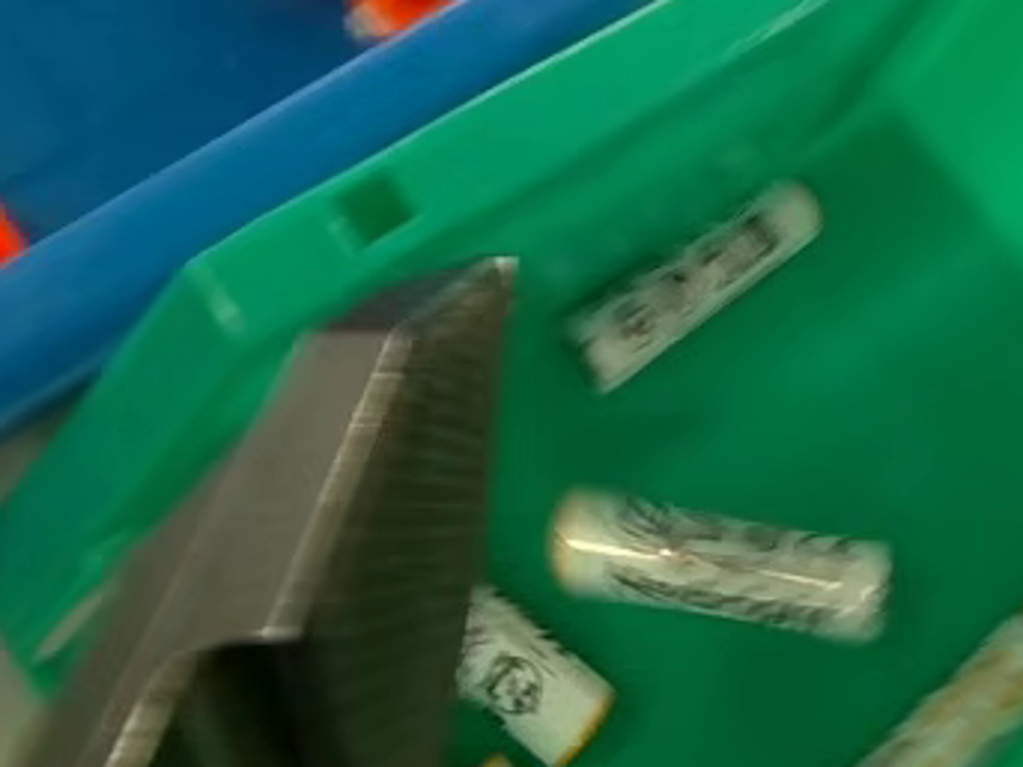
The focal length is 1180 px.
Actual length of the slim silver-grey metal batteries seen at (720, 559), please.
around 5.7cm

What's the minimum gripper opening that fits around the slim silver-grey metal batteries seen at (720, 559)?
Best guess: 1.6cm.

